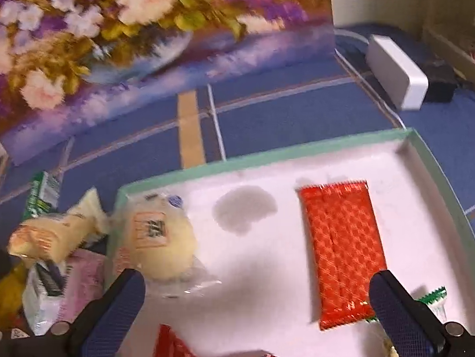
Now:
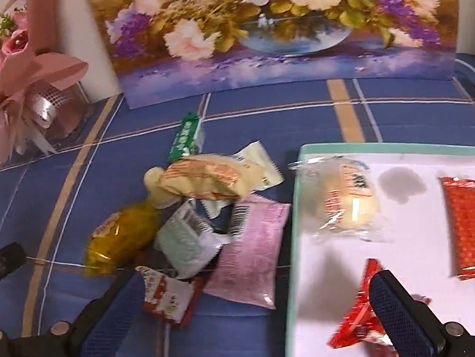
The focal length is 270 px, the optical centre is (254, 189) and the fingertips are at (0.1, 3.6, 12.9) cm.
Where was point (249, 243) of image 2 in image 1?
[70, 306]
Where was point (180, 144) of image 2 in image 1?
[30, 205]
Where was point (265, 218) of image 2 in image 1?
[82, 278]
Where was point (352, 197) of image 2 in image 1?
[141, 251]
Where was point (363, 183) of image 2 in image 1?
[160, 230]
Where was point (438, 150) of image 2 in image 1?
[294, 153]
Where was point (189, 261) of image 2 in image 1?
[39, 324]
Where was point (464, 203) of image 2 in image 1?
[334, 216]
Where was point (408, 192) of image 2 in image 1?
[252, 218]
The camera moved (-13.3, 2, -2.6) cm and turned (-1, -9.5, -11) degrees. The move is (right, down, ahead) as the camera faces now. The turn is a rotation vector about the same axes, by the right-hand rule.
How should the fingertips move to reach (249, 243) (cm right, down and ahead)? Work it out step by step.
In image 1: (70, 306)
Lens distortion: too large to triangulate
Estimated depth ≈ 22.2 cm
Right of the camera = (x - centre x) × depth / focal length = (249 - 254) × 22.2 / 270 = -0.4 cm
Down from the camera = (y - centre y) × depth / focal length = (243 - 189) × 22.2 / 270 = 4.4 cm
Offset = (right, down, depth) - fingertips = (-0.4, 4.4, 22.2) - (0.1, 3.6, 12.9) = (-0.5, 0.8, 9.3) cm
Would closing now pinch that exact spot? no
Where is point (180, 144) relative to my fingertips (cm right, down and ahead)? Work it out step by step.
In image 1: (30, 205)
Lens distortion: too large to triangulate
Estimated depth ≈ 30.3 cm
Right of the camera ≈ -8.6 cm
Down from the camera ≈ -5.2 cm
Offset = (right, down, depth) - fingertips = (-8.6, -5.2, 30.3) - (0.1, 3.6, 12.9) = (-8.7, -8.8, 17.4) cm
Would closing now pinch that exact spot? no
